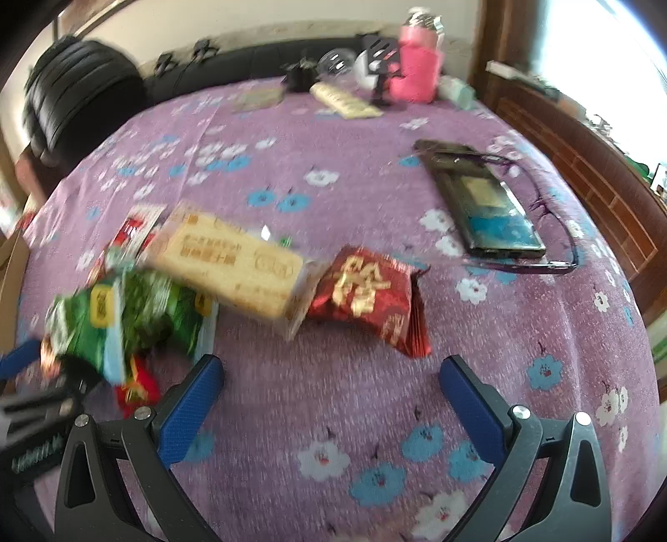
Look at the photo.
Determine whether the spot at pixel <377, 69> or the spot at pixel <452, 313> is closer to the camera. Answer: spot at pixel <452, 313>
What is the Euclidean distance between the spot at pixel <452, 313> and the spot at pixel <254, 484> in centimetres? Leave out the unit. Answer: 12.8
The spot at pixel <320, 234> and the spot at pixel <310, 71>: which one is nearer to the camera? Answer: spot at pixel <320, 234>
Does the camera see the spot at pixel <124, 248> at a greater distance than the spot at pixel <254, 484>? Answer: yes
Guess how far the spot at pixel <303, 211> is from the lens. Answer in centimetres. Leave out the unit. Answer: 17.2
